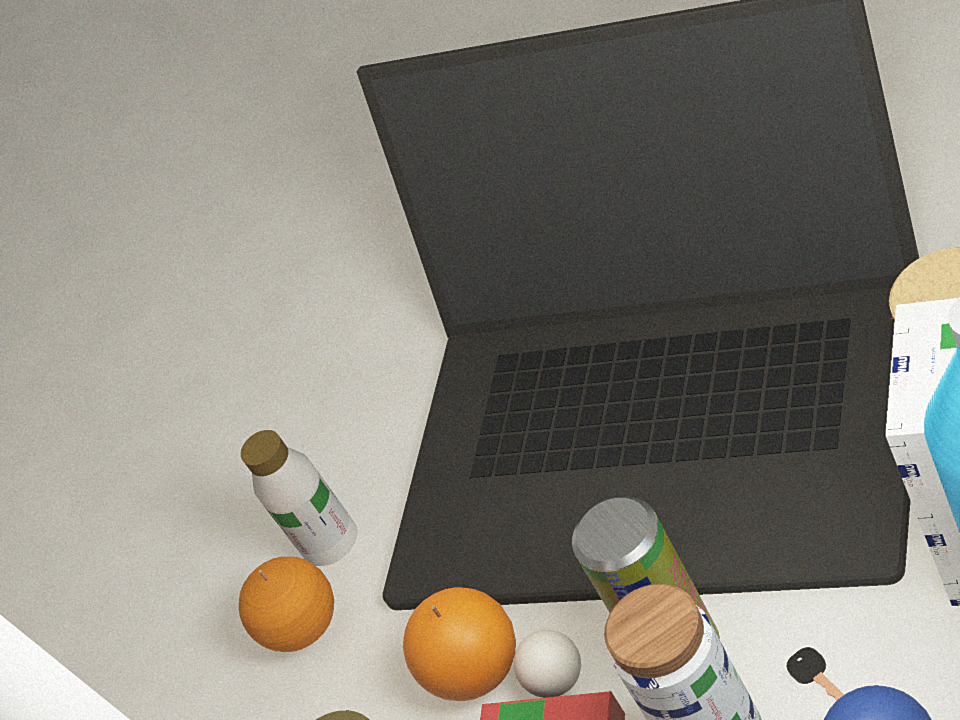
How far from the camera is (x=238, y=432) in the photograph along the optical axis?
1.569 m

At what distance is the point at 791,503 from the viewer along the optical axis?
1.309 meters

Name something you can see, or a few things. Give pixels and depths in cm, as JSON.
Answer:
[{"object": "ball", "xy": [547, 663], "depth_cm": 126.8}, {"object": "bottle", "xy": [298, 499], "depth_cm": 139.4}]

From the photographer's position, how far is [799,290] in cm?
141.9

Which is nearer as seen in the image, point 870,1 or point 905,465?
point 905,465

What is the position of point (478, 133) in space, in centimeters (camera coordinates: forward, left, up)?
(143.0, 0.1, 15.9)

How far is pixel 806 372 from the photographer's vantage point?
1.374m

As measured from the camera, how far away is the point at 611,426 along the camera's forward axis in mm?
1409

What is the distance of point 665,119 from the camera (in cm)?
138.0

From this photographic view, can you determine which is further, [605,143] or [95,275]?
[95,275]

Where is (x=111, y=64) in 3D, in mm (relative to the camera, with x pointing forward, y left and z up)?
(1974, 357, 286)

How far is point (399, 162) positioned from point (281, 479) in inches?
9.79

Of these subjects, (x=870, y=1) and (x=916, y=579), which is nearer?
(x=916, y=579)

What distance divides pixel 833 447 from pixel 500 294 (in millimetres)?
294

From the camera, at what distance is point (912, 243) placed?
1373mm

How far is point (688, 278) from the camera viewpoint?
1.440m

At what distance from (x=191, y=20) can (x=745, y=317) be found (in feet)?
2.540

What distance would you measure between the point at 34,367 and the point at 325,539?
1.352 ft
